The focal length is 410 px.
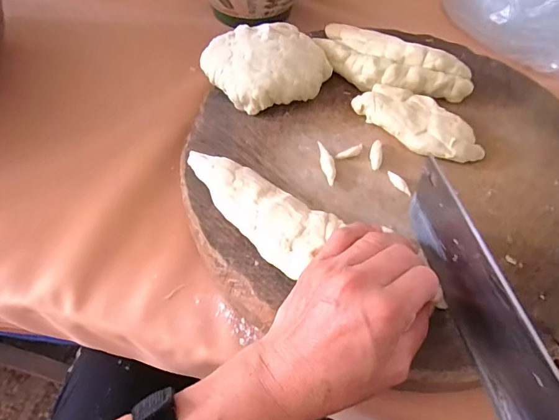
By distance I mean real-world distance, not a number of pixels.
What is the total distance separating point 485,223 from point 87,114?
1.259 ft

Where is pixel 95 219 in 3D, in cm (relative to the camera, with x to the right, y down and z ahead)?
(-15.3, 0.7, 34.3)

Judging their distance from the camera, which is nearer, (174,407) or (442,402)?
(174,407)

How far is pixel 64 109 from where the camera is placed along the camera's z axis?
42.5 cm

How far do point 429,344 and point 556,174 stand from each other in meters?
0.200

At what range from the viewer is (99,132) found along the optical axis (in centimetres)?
40.4

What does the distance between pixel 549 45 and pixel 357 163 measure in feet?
0.967

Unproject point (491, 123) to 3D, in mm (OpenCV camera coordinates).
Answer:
(195, -80, 381)

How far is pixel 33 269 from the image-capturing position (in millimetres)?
324

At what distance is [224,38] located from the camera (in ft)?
1.258

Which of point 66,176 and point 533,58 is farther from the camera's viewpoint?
point 533,58

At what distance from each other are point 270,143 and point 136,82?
0.191 metres

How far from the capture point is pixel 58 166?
0.377m

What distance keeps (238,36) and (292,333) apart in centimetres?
28.0

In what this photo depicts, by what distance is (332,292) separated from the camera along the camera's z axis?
0.225 m

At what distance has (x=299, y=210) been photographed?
288 millimetres

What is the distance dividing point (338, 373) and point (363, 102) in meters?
0.240

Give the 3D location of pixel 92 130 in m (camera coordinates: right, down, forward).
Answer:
(-0.183, -0.078, 0.406)

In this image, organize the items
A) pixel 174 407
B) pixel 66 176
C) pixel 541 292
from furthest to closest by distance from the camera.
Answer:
pixel 66 176
pixel 541 292
pixel 174 407

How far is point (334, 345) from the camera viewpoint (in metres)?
0.217

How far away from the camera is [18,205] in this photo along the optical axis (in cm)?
35.1

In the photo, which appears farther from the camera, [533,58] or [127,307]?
[533,58]

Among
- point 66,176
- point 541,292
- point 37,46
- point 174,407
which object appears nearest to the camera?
point 174,407
